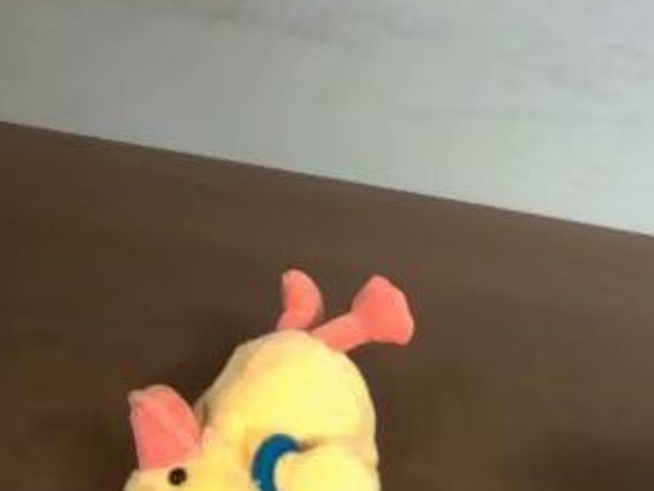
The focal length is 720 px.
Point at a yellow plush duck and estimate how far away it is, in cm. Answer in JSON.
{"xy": [257, 456], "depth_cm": 26.9}
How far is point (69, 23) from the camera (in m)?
0.587
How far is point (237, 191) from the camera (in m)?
0.571
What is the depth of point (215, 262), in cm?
47.2
